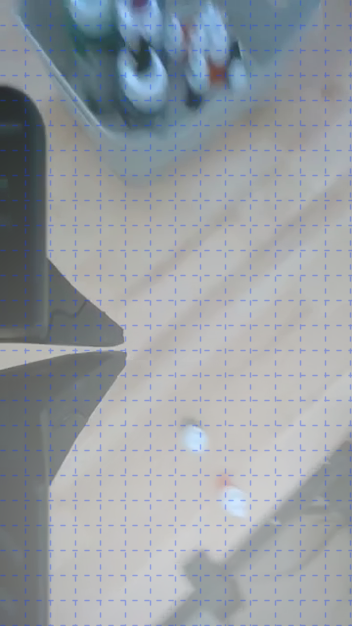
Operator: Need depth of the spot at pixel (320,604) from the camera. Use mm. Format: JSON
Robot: {"value_mm": 291}
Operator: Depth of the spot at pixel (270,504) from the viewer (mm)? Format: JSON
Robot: {"value_mm": 280}
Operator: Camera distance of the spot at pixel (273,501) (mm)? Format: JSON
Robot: {"value_mm": 281}
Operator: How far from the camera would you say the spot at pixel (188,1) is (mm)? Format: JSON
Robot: {"value_mm": 308}
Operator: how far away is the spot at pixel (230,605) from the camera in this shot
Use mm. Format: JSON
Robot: {"value_mm": 268}
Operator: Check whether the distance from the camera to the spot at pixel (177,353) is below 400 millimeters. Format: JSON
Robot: {"value": true}
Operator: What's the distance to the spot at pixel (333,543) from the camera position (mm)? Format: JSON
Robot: {"value_mm": 291}
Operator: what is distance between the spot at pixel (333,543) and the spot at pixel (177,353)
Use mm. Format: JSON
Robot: {"value_mm": 230}
